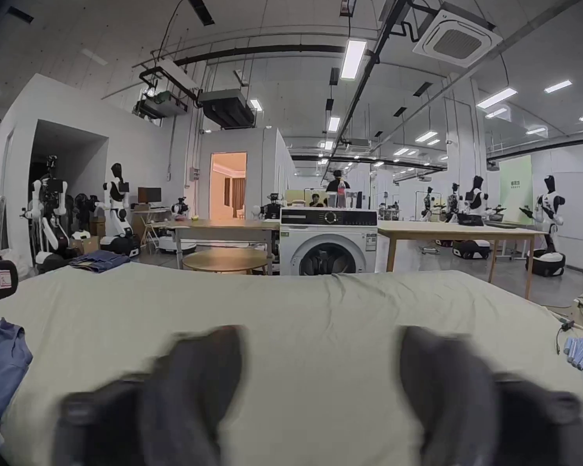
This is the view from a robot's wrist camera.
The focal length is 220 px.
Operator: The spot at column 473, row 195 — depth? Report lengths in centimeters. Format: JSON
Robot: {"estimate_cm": 310.8}
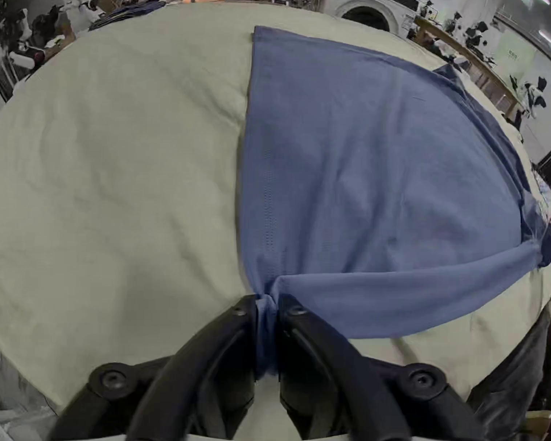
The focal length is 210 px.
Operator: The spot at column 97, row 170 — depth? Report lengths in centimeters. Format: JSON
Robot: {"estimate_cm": 13.2}
